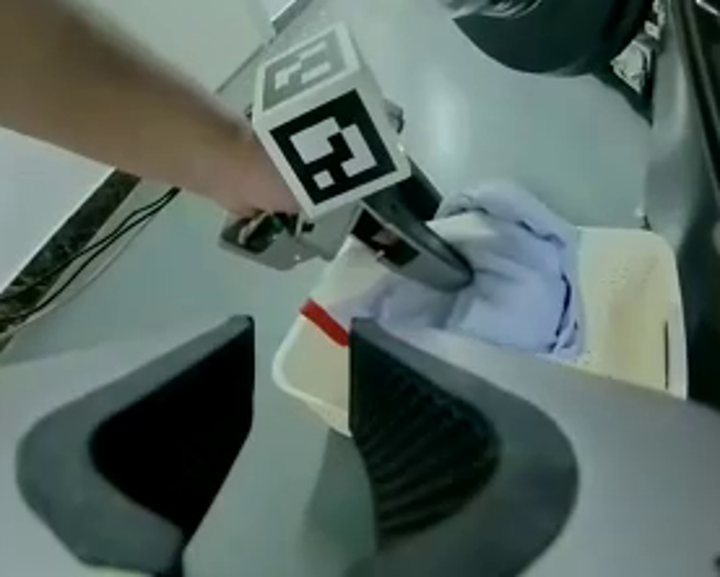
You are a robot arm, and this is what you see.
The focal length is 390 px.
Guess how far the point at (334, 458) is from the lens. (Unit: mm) It's about 511 mm away.
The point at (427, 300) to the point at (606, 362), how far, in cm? roughly 29.6 cm
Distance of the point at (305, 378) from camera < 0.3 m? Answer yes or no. No
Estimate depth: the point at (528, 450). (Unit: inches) 2.7 in.
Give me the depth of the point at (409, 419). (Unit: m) 0.101 m or so.
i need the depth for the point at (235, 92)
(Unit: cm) Looks like 138.4 cm.
